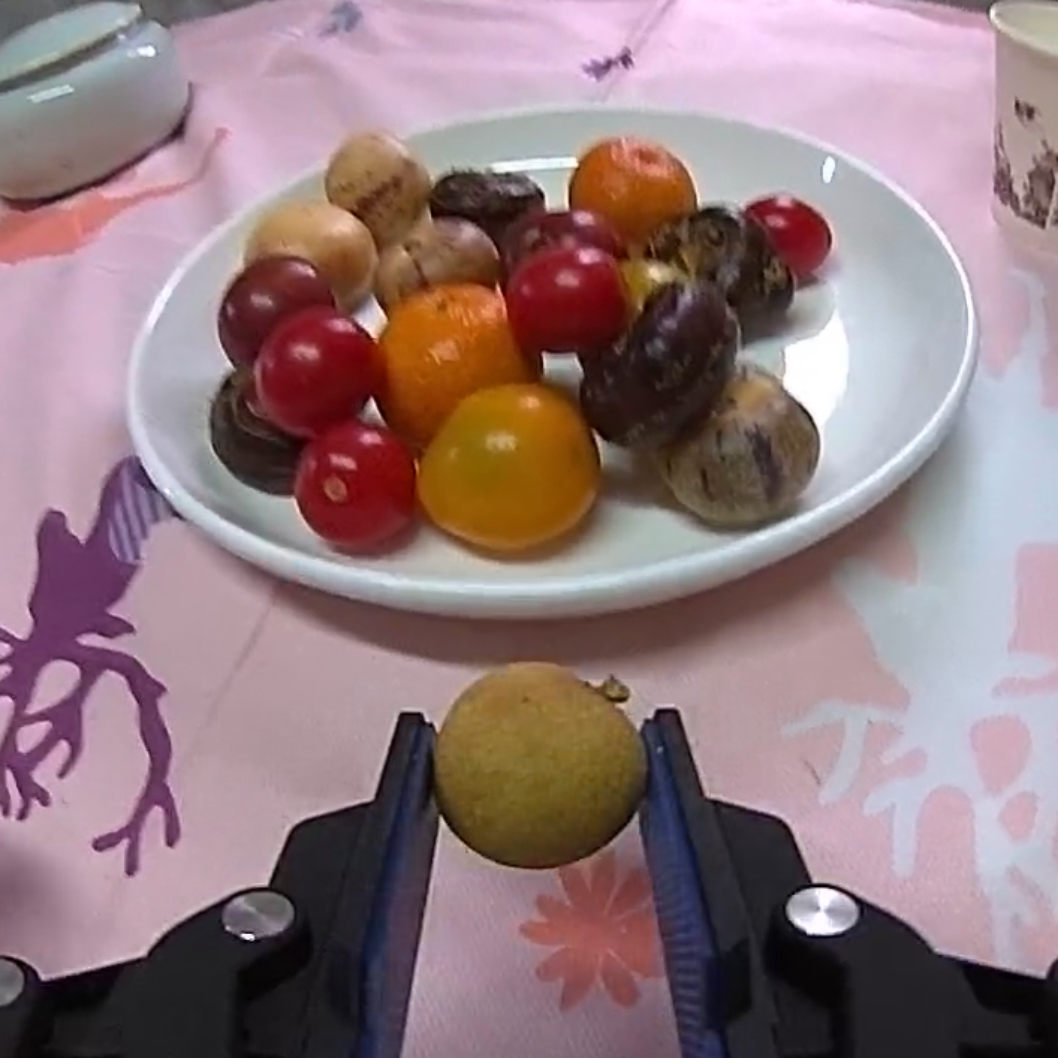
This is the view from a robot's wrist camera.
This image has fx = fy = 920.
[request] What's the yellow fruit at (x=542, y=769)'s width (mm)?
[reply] Approximately 25 millimeters.
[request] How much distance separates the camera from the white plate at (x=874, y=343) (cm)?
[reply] Depth: 26.3 centimeters.
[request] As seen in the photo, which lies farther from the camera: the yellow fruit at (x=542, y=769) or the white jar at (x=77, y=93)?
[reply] That would be the white jar.
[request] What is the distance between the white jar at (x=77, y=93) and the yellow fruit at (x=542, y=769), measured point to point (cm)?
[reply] Straight line: 46.9 centimeters.
